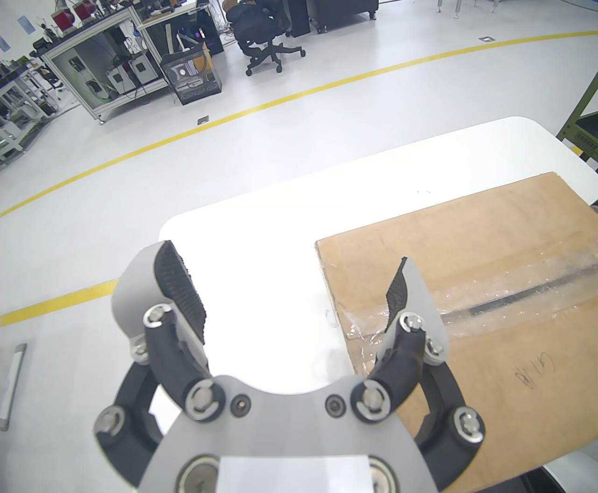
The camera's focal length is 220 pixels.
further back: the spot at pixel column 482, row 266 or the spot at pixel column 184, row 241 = The spot at pixel column 184, row 241.
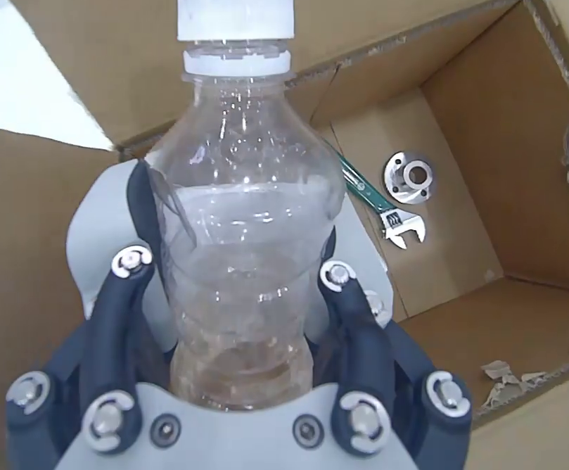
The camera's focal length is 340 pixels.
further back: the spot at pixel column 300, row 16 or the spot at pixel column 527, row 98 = The spot at pixel column 527, row 98.
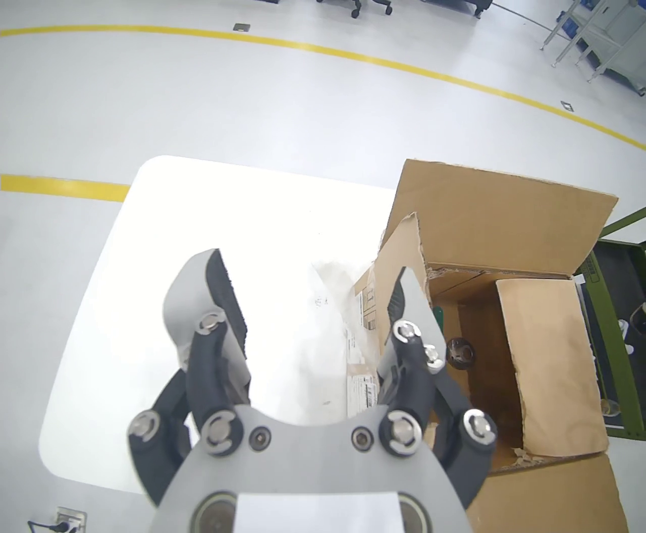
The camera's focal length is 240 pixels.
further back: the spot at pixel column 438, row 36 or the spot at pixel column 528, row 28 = The spot at pixel column 528, row 28.
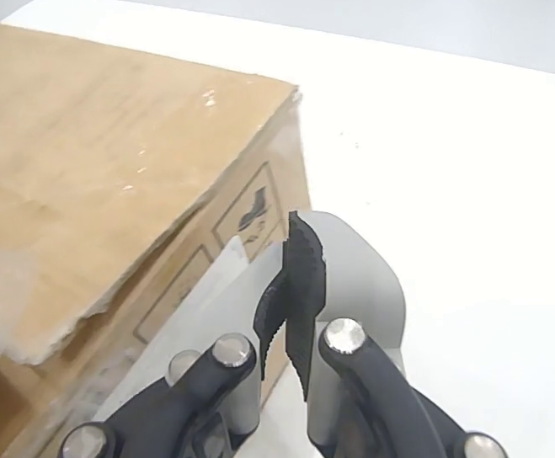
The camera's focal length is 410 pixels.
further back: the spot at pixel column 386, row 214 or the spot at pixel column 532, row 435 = The spot at pixel column 386, row 214.
